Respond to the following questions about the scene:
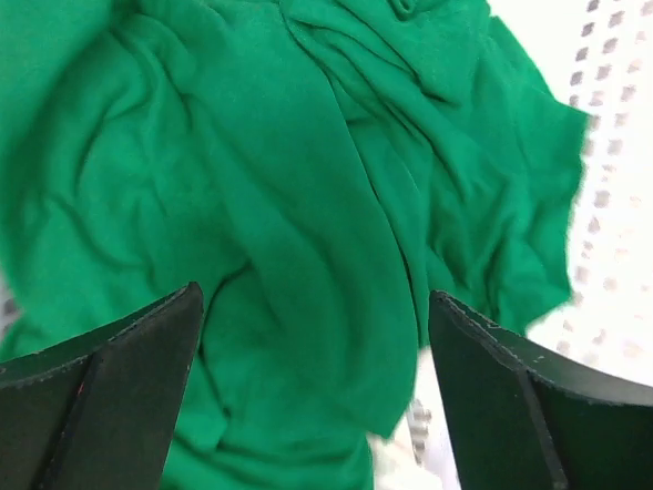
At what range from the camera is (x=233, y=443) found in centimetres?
17.9

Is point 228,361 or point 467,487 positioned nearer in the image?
point 467,487

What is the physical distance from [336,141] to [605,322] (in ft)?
0.400

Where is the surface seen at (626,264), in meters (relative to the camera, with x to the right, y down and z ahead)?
(0.110, 0.007, 0.157)

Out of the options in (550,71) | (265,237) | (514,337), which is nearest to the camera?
(514,337)

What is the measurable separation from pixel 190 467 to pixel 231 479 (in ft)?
0.059

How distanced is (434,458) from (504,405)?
19.0 cm

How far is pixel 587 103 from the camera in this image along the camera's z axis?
7.02 inches

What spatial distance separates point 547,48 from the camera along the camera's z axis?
0.614ft

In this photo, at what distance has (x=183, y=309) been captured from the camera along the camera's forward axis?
0.130 meters

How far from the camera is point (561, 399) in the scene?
0.063 meters

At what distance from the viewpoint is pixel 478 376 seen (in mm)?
98

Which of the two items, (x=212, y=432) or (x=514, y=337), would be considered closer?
(x=514, y=337)

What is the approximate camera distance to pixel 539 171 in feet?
0.576

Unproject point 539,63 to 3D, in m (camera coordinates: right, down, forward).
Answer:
(0.094, -0.080, 0.189)

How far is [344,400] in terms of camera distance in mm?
168

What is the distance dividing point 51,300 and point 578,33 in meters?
0.241

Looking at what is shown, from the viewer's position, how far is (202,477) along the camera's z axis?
179 mm

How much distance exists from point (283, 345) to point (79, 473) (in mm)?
94

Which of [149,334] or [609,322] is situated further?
[609,322]

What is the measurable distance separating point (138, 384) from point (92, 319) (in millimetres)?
78

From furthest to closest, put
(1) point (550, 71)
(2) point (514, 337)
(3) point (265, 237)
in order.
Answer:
(1) point (550, 71) > (3) point (265, 237) > (2) point (514, 337)

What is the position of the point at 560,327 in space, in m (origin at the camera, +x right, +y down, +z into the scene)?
(0.098, 0.035, 0.179)
